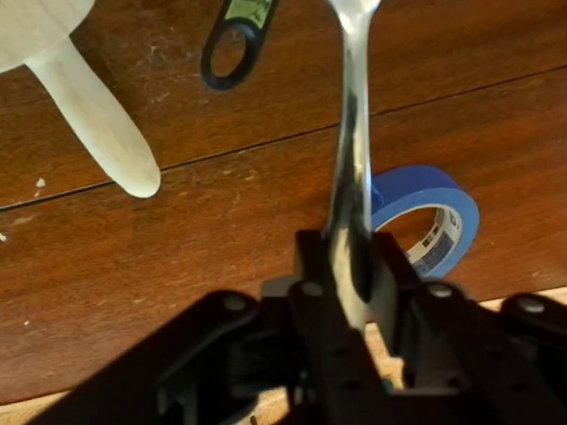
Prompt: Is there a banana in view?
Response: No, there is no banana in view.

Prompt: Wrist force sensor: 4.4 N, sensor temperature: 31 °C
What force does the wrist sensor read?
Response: 4.4 N

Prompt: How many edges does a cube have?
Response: 12 edges

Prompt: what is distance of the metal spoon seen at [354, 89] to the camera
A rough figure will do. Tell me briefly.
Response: 16 centimeters or so.

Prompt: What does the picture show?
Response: A black gripper holds a shiny metal utensil over a brown wooden surface with a roll of blue tape, a pale wooden utensil and a black object with a hole in its end.

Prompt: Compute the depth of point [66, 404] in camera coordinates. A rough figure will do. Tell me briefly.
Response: Its depth is about 9 centimeters.

